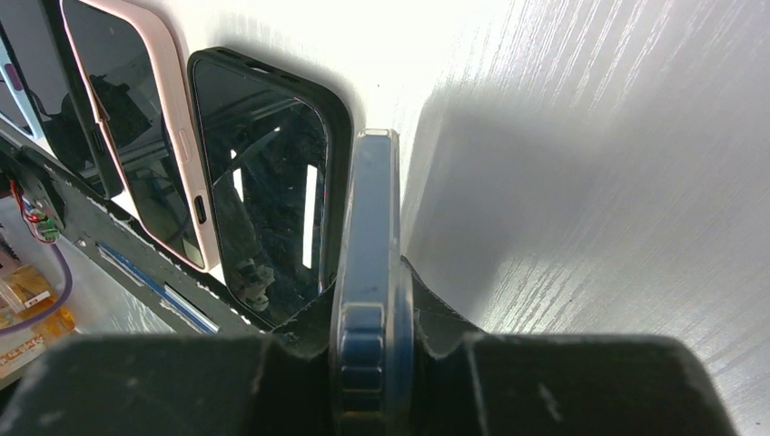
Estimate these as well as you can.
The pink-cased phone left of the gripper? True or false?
True
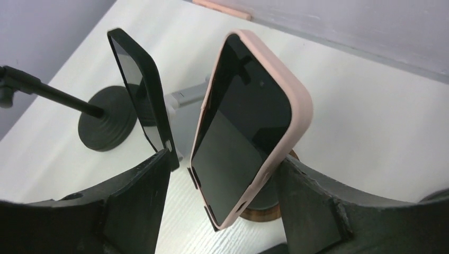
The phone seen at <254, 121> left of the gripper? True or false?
False
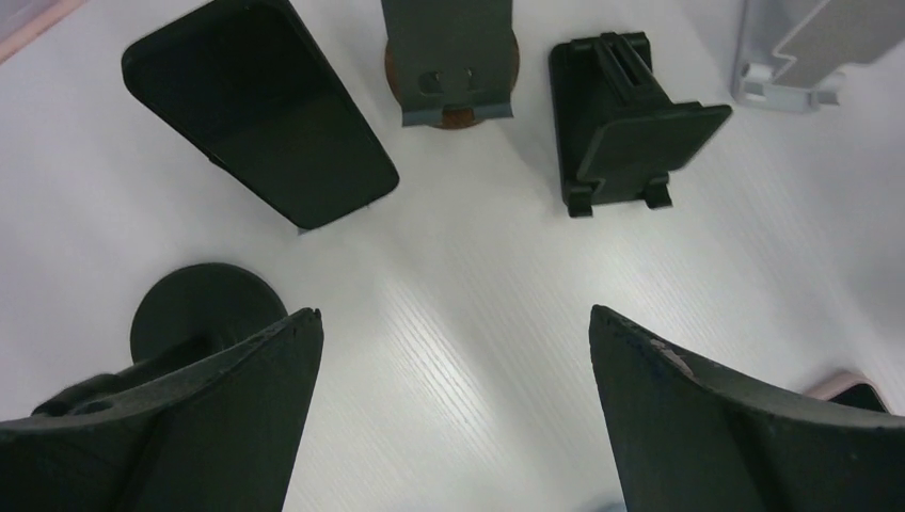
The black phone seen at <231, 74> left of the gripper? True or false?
True
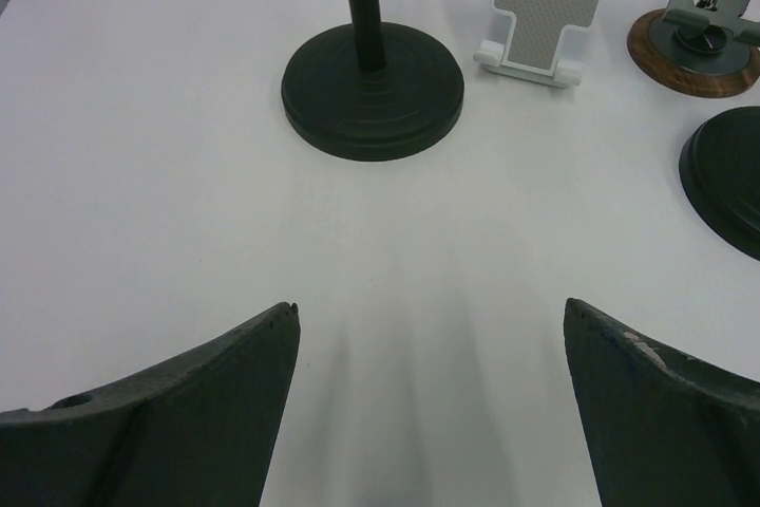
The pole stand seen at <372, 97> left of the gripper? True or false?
True
